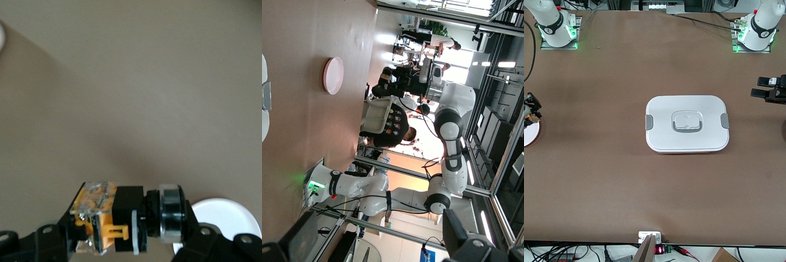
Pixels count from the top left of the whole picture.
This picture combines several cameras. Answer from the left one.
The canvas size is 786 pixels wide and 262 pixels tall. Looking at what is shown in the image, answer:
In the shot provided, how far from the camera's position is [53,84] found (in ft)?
1.576

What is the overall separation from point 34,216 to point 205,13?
22.98 inches

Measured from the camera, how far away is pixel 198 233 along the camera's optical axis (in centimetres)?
10.7

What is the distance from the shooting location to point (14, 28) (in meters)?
0.487

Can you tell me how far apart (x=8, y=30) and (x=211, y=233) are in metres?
0.566

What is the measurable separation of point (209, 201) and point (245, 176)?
94 millimetres

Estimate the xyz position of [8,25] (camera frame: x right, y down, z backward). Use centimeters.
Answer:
(-26.9, -23.4, -48.8)

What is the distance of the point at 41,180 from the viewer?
0.488 meters

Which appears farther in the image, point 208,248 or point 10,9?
point 10,9

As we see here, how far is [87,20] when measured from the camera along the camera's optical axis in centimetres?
46.7

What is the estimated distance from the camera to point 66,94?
477 millimetres

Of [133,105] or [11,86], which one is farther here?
[11,86]

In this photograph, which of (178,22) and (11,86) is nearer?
(178,22)

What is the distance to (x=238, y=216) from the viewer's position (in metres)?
0.434

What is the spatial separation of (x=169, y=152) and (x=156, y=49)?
223mm

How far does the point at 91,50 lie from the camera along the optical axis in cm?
46.8

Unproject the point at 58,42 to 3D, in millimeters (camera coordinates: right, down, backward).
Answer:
(-159, -195, -477)

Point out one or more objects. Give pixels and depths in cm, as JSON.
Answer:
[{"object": "switch", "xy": [115, 216], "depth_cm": 11.5}, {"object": "plate", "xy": [228, 213], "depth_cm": 43.6}]
